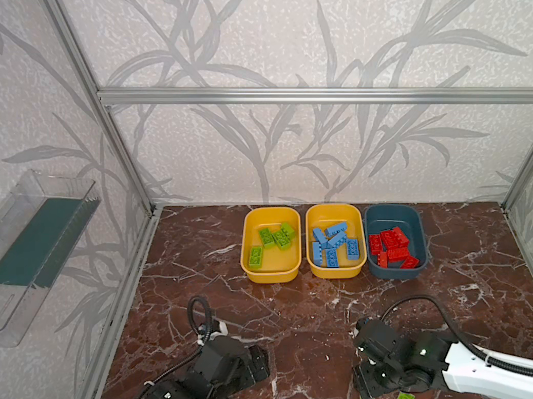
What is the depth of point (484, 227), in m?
1.174
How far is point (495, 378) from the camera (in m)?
0.503
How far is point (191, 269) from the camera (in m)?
1.075
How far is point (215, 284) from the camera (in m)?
1.047
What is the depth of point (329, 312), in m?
0.985
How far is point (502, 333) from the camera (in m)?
0.952
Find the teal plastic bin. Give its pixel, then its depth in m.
(414, 228), 1.137 m
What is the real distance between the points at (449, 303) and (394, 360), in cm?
45.4
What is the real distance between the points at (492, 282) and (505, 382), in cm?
61.4
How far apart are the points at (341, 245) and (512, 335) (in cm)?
50.0
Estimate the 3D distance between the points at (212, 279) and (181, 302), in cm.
10.0
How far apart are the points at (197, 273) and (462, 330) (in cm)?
72.6
